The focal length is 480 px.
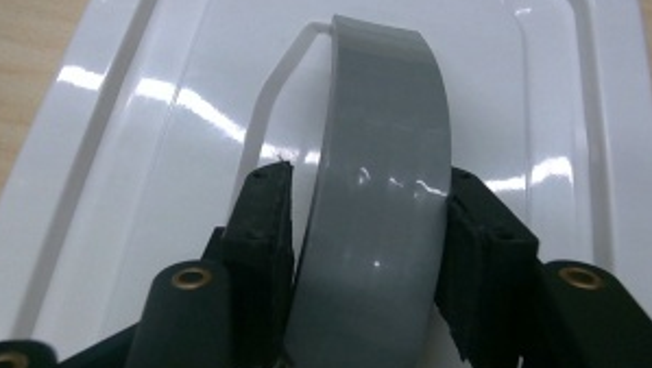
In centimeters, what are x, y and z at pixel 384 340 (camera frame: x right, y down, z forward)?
(1.0, 2.5, 7.8)

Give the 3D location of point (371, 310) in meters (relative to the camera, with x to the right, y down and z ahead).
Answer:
(0.007, 0.020, 0.078)

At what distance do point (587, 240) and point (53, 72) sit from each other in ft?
0.552

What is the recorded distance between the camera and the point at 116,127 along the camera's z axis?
5.58 inches

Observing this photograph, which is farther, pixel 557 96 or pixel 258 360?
pixel 557 96

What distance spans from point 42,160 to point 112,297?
0.156 ft

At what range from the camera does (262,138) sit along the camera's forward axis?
0.464 feet

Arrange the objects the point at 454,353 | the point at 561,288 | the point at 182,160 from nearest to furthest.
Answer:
the point at 561,288
the point at 454,353
the point at 182,160

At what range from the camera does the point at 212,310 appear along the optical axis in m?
0.061

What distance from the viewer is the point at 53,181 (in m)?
0.135

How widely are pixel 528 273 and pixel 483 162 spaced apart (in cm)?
7.3

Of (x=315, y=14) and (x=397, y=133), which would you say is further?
(x=315, y=14)

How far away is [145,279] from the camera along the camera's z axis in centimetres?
12.6

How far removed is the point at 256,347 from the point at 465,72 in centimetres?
11.2

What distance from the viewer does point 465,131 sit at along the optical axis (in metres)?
0.143

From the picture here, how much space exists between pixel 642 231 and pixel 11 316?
0.172 metres

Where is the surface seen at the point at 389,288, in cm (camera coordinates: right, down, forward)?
(1.0, 1.7, 7.8)

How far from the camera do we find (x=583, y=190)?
13.8cm

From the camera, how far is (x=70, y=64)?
0.148 m

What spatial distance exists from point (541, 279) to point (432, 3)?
116 millimetres

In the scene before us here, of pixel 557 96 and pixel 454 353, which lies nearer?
pixel 454 353

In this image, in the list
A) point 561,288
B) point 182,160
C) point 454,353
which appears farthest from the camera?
point 182,160

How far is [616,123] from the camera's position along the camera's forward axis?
0.475 feet
